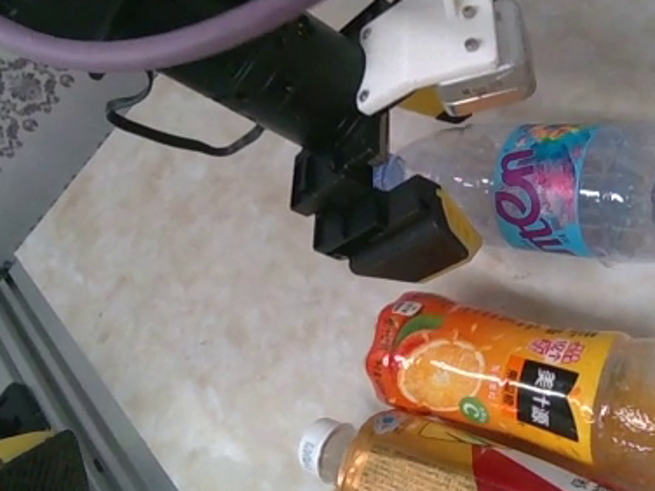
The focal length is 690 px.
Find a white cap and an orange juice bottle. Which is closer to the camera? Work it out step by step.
White cap: pixel (316, 446), depth ~ 35.4 cm
Orange juice bottle: pixel (556, 383), depth ~ 29.7 cm
Compare the depths: 29.7 < 35.4
Closer: orange juice bottle
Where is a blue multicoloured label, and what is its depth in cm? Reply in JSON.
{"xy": [573, 192], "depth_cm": 33.0}
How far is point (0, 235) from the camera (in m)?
0.728
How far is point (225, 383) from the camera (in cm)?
46.9
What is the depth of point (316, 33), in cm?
29.5
